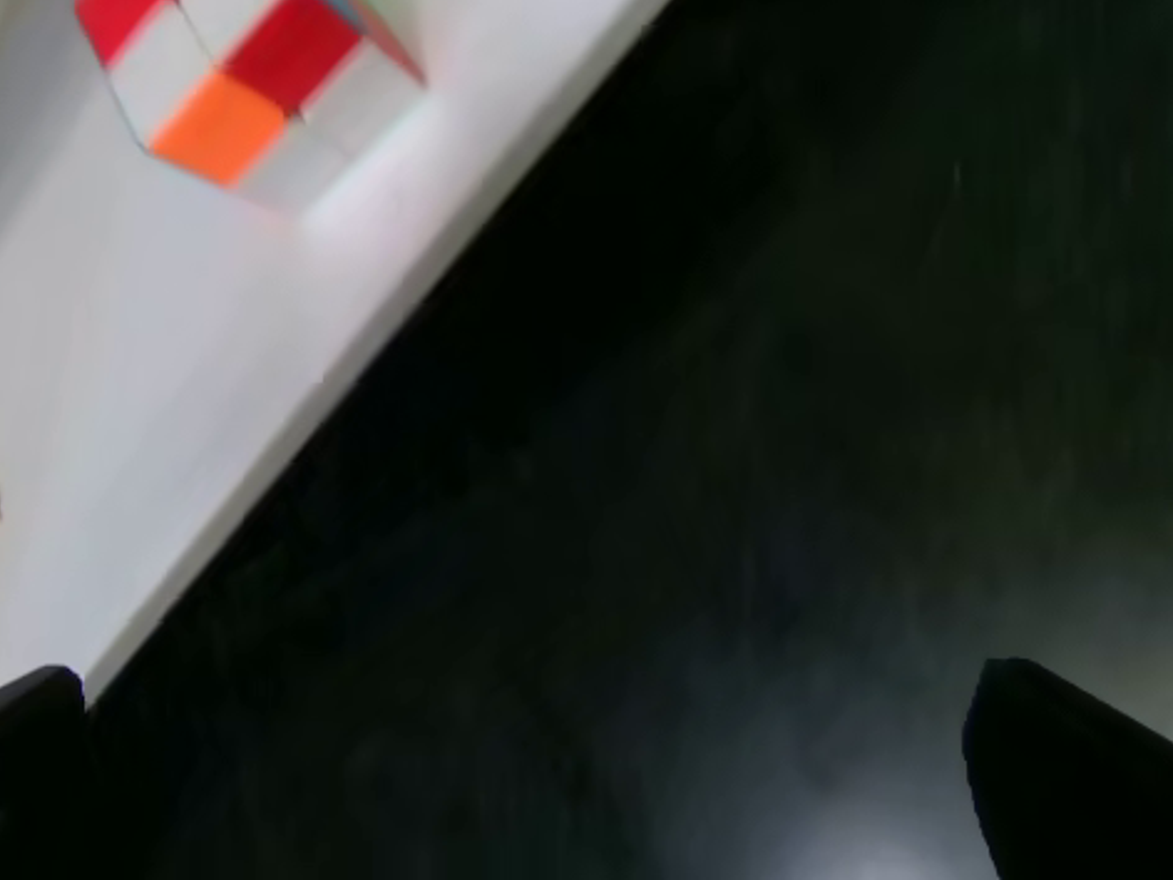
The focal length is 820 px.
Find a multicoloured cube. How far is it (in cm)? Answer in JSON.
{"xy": [264, 73], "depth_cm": 17.9}
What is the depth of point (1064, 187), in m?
0.218
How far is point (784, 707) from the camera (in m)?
0.236
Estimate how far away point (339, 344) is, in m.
0.213
